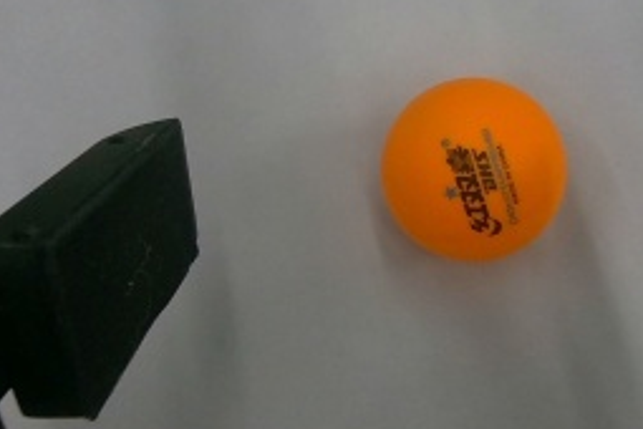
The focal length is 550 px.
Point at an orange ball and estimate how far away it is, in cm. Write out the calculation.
Position in the image: (475, 160)
Edge pixels: (409, 105), (537, 233)
Size in the image = sqrt((537 - 409)**2 + (233 - 105)**2) = 181 px
Actual size ~ 3.7 cm
Distance from the camera = focal length * actual size / size in the image = 550 * 3.7 / 181 = 11.2 cm
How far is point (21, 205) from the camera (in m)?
0.066
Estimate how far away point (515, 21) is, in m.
0.150
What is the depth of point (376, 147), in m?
0.144
